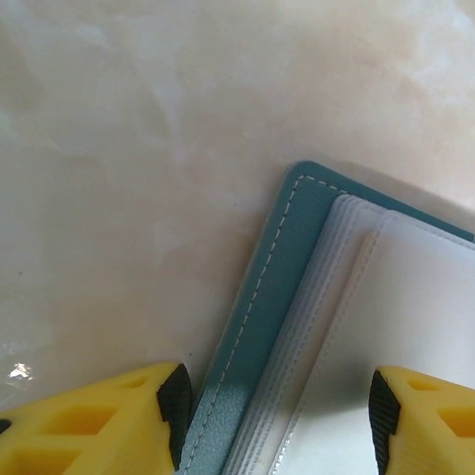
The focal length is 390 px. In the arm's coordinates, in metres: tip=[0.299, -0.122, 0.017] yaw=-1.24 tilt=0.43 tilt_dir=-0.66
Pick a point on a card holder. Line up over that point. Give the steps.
Card holder: at (263, 297)
Spot straight below the gripper: (274, 375)
Offset right in the image ≈ -0.003 m
Offset up in the image ≈ 0.020 m
Image right, in the arm's axes = (cos(yaw), sin(yaw)) = (cos(-1.24), sin(-1.24)) = (0.325, -0.946)
Image up, in the arm's axes = (-sin(yaw), cos(yaw)) = (0.946, 0.325)
Move = offset right * image right + offset up * image up = -0.003 * (0.325, -0.946) + 0.020 * (0.946, 0.325) = (0.018, 0.009) m
Target = tip + move = (0.299, -0.122) + (0.018, 0.009) = (0.317, -0.113) m
Distance to move = sqrt(0.018^2 + 0.009^2) = 0.02012 m
Lined up before the move (within 0.02 m)? 0.02012 >= 0.02, so no
